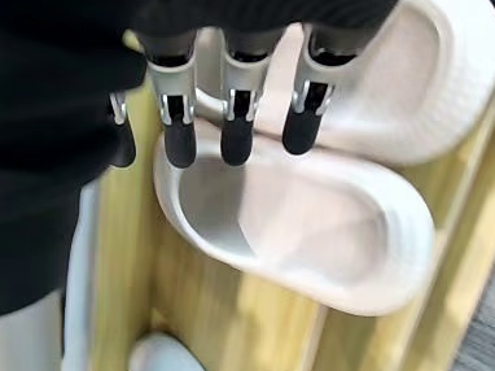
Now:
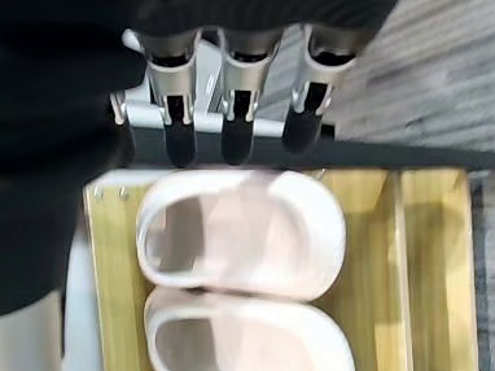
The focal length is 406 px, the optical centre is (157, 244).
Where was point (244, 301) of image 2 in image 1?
[305, 155]
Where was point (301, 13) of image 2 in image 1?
on the gripper
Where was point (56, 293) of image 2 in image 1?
on the gripper
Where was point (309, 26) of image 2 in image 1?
on the gripper
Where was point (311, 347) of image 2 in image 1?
[382, 220]
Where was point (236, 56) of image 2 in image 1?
on the gripper
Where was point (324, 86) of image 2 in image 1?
on the gripper
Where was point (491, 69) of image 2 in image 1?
out of view
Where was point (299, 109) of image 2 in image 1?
on the gripper
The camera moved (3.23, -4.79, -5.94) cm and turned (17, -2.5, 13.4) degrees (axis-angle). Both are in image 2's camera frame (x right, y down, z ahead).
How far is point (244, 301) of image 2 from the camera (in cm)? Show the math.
Match in image 1: (305, 155)
Lens distortion: small
With the camera's turn undone = (305, 155) rotated by (-17, 2.5, -13.4) degrees = (310, 242)
Disparity in x = 310 - 244 = 66 px
Pixels from centre = 310 - 157 = 153 px
Depth = (focal length × move right - pixels from centre × move ahead) / disparity = (406 × 3.23 - 153 × (-5.94)) / 66 = (1311.38 - (-908.82)) / 66 = 2220.2 / 66 = 33.6 cm
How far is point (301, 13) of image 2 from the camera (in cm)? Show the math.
Match in image 1: it moves with the camera, so can't triangulate
Estimated depth ≈ 7.0 cm
